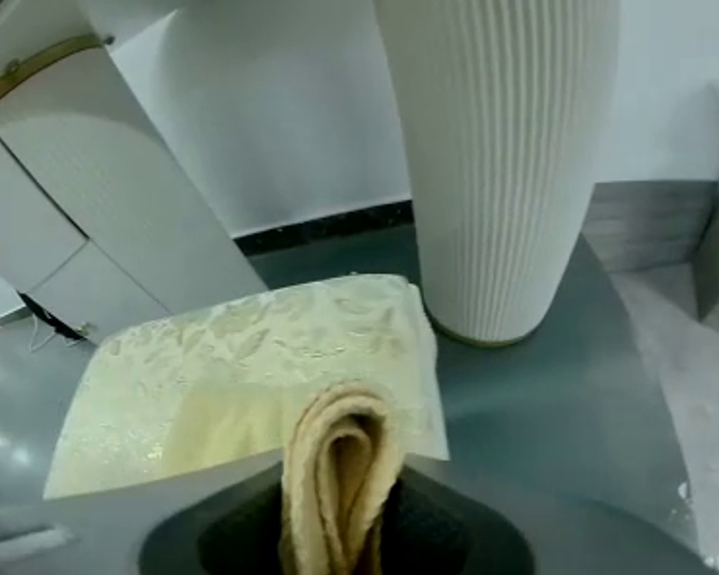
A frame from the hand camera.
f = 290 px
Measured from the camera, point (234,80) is 23 in away.
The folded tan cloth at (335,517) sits 3 in from the camera.
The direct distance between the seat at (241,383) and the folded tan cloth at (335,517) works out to 4 in.
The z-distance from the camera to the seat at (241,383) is 7 in.
